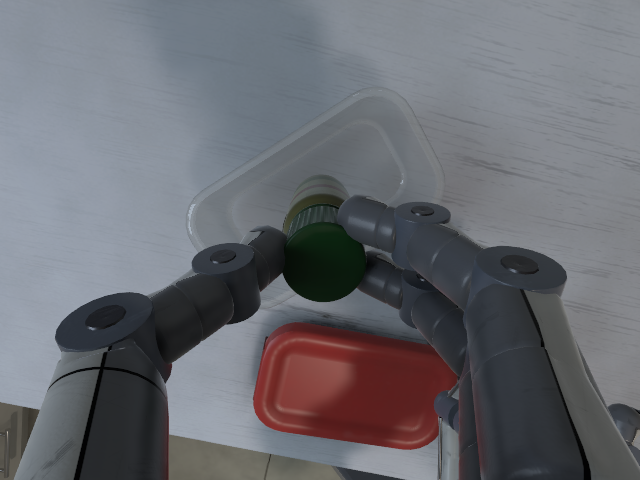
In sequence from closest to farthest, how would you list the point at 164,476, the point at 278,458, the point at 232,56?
the point at 164,476, the point at 232,56, the point at 278,458

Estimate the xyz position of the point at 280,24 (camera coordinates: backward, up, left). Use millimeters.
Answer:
(-254, 157, 29)

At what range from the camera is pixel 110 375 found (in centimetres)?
6.5

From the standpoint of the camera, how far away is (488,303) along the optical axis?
6.7 cm

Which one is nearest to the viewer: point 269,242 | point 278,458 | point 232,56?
point 269,242

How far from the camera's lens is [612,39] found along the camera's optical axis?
10.01 inches

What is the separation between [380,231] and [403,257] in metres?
0.010

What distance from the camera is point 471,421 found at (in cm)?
7.2

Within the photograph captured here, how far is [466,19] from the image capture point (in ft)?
0.827

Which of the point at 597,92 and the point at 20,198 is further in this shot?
the point at 20,198

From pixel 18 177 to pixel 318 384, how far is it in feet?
0.971

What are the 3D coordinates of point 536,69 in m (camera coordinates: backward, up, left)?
(-0.259, 0.127, -0.161)

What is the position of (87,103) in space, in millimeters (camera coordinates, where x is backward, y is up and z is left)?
(-267, 104, 178)

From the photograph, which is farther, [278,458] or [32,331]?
[278,458]

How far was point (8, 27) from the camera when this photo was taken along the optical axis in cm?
25.5

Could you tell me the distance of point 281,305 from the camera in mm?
302

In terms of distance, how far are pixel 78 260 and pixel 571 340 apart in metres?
0.340

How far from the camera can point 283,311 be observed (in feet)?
0.994

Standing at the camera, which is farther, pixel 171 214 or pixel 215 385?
pixel 215 385

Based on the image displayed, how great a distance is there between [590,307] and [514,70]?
208 mm

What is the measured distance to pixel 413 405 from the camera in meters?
0.306

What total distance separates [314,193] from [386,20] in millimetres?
179

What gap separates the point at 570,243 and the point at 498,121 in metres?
0.119
